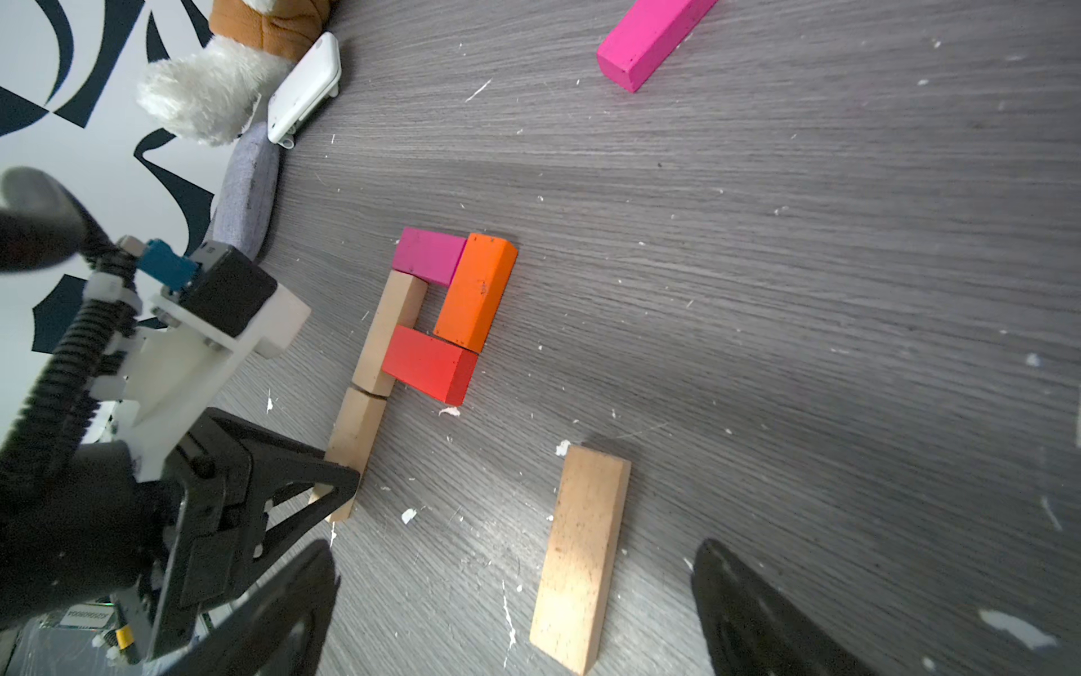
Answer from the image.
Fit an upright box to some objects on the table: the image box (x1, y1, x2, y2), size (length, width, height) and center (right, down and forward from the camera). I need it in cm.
red wooden block: [382, 325, 478, 406], [5.9, 2.9, 1.5], [-6.5, 1.5, 22.3] cm

